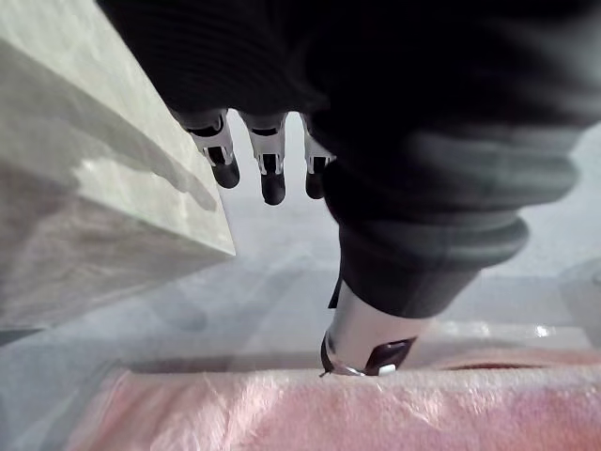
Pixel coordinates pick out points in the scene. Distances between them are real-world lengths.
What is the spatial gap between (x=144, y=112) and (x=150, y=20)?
0.098m

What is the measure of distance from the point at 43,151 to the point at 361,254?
0.094 m

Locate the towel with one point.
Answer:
[328,413]

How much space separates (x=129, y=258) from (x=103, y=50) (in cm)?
9.5

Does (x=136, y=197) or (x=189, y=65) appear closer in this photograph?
(x=189, y=65)

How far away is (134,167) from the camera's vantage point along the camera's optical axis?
124mm

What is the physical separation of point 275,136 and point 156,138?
0.070 meters

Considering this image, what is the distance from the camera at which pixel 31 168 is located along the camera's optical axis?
0.077 metres

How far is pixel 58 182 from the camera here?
0.277 feet

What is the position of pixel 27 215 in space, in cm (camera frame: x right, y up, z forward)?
(-8.6, 0.7, 8.8)

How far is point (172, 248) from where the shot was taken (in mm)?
162

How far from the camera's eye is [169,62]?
71 millimetres

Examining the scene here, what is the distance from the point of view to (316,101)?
0.063 m

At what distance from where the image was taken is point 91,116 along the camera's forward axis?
0.105 metres

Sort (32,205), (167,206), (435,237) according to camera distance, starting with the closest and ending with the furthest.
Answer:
(435,237) → (32,205) → (167,206)

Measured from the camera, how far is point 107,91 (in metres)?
0.119

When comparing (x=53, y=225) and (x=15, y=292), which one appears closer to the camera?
(x=53, y=225)

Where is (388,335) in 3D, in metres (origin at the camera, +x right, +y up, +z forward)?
(0.025, -0.031, 0.091)
